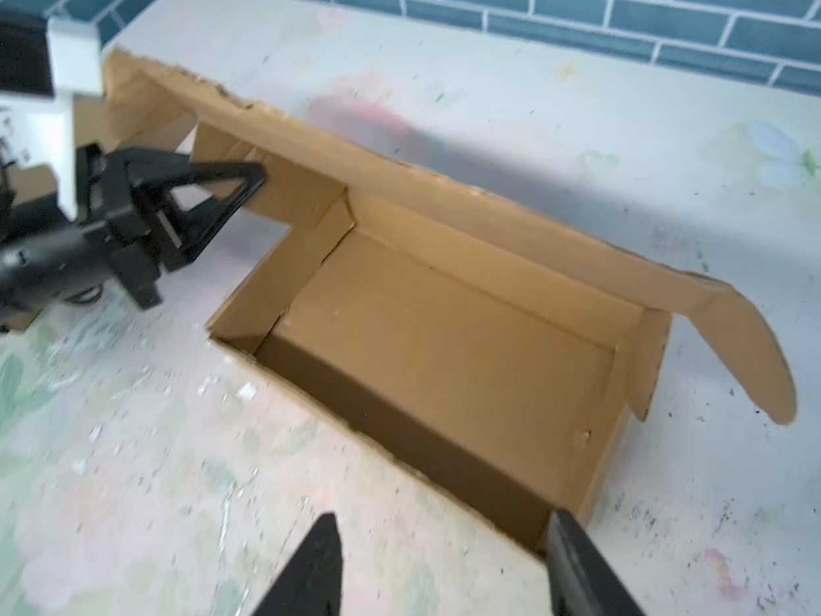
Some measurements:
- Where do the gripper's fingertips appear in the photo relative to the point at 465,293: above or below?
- In the photo, the gripper's fingertips are below the point at 465,293.
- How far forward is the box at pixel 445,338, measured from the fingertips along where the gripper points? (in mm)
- In the gripper's forward direction, the gap from the tips to the box at pixel 445,338 measures 251 mm.
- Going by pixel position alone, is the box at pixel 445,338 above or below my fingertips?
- The box at pixel 445,338 appears above the fingertips in the photo.
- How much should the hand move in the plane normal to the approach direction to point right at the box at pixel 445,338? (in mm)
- The sideways and vertical offset from the gripper's axis to the box at pixel 445,338 is 11 mm to the right and 122 mm down.
